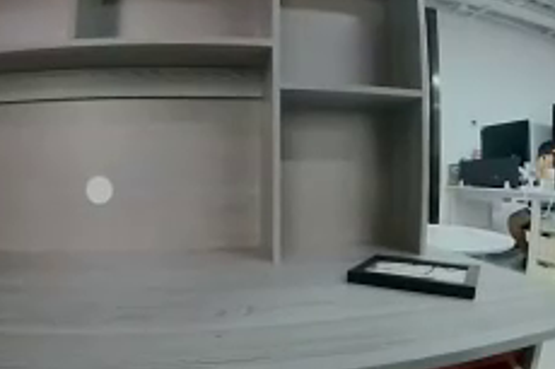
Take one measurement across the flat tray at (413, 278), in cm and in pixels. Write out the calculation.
Physical size: about 15.6 cm
Opposite edges: (352, 266), (476, 283)
Size in pixels = sqrt((476 - 352)^2 + (283 - 266)^2) = 125 px
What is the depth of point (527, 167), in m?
2.718
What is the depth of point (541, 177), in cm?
255.3
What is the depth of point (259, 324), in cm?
32.6
